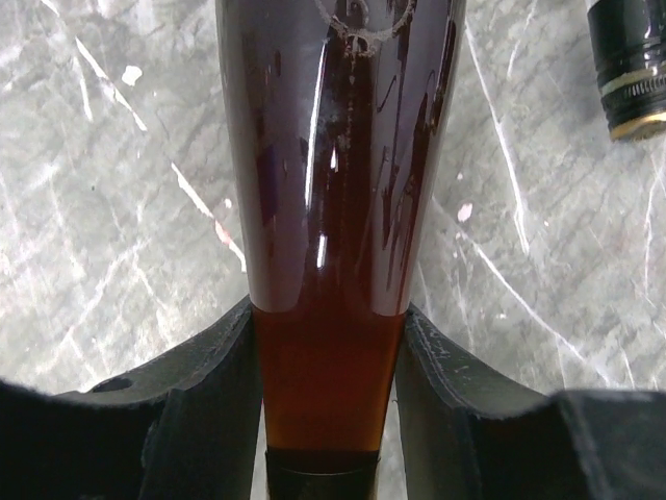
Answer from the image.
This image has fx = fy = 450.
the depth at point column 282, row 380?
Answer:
Approx. 0.116 m
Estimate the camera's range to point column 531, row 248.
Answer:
Approx. 0.190 m
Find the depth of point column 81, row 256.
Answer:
Approx. 0.168 m
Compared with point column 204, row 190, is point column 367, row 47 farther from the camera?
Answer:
No
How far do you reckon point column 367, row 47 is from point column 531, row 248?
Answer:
Approx. 0.133 m
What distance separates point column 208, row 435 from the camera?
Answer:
Approx. 0.083 m
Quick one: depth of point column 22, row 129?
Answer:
Approx. 0.168 m
